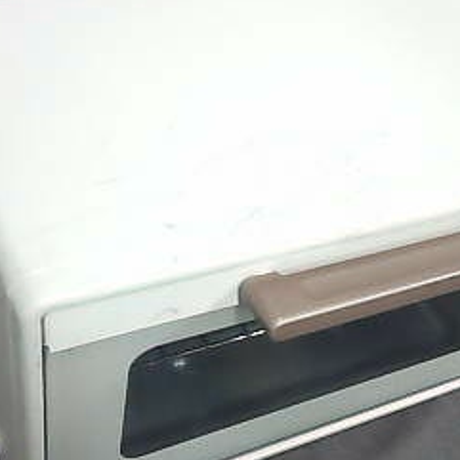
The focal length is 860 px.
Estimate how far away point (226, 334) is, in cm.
36.5
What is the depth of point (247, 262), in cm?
32.6
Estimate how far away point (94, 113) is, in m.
0.35
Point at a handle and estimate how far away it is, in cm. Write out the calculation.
Location: (306, 302)
Edges: (383, 252), (397, 308)
Size in the image = √((397 - 383)² + (308 - 252)²) = 58 px
Actual size ≈ 2.4 cm
Depth = focal length · actual size / size in the image = 860 · 2.4 / 58 = 35.6 cm
